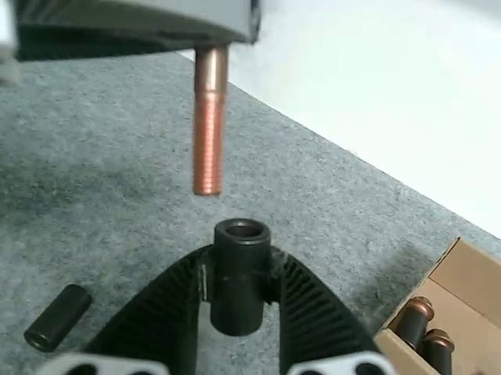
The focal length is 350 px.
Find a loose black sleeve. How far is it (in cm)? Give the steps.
Location: (57, 316)
Edges: (47, 307), (71, 329)
Apparent size = √((71 − 47)² + (329 − 307)²) = 33 px
Real size ≈ 1.8 cm
Distance = focal length × real size / apparent size = 350 × 1.8 / 33 = 19.1 cm
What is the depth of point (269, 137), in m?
0.46
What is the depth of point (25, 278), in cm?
21.5
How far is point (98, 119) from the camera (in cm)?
37.8
